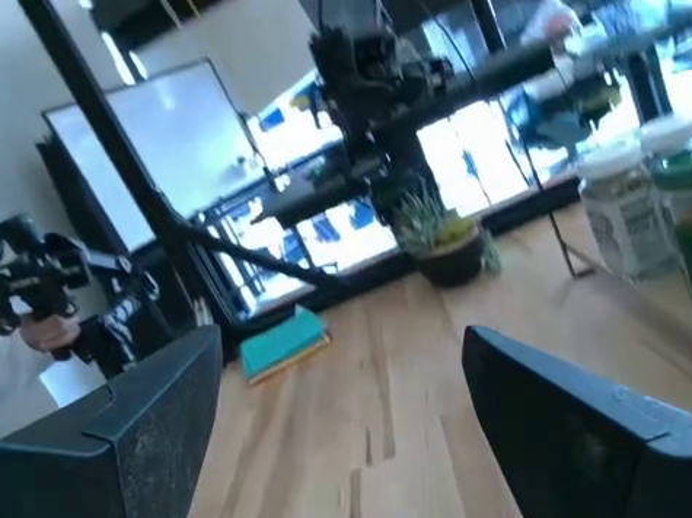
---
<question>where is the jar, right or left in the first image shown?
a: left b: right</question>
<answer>b</answer>
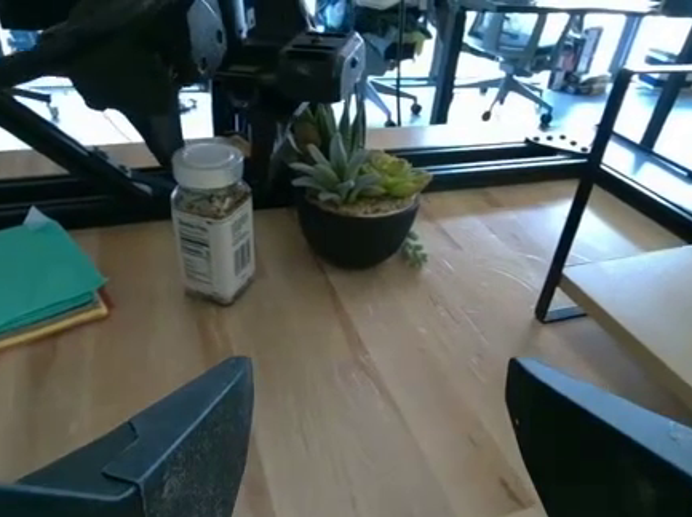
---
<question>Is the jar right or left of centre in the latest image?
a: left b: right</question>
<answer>a</answer>
